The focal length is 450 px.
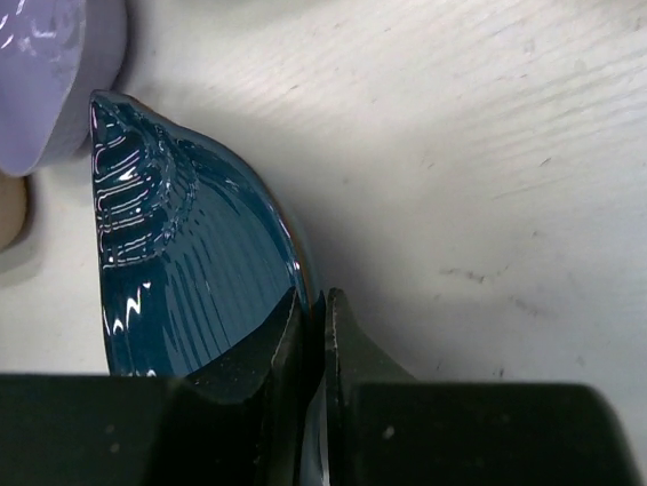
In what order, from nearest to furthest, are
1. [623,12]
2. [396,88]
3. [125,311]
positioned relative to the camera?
[623,12], [396,88], [125,311]

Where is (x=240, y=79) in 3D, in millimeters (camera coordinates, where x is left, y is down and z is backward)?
(36, -71, -195)

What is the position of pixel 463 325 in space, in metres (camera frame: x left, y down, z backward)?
(-0.048, 0.028, -0.153)

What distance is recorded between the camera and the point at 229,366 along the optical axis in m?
0.082

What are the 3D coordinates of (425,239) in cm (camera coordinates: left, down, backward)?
(-3.6, -0.1, -15.7)

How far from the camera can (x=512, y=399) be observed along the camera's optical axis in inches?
1.31

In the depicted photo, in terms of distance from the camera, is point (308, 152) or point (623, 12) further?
point (308, 152)

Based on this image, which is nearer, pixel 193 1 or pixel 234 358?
pixel 234 358

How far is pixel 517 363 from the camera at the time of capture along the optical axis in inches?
5.69

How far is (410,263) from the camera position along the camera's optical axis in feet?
0.529

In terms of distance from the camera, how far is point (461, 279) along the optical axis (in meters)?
0.151

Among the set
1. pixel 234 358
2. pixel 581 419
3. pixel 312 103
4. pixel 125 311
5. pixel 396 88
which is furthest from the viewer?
pixel 125 311

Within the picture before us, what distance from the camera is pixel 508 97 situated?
135 millimetres

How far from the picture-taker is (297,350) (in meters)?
0.113

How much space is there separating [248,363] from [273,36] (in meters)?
0.144

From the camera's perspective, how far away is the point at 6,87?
29.1 centimetres

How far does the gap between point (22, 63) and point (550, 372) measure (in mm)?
345

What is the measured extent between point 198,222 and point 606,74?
14.4 cm

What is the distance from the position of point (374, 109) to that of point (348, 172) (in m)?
0.025

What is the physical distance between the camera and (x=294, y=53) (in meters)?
0.177

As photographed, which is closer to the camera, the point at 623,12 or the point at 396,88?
the point at 623,12

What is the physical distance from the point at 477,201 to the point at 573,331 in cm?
4.9

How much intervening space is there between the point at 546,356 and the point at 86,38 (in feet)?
0.752
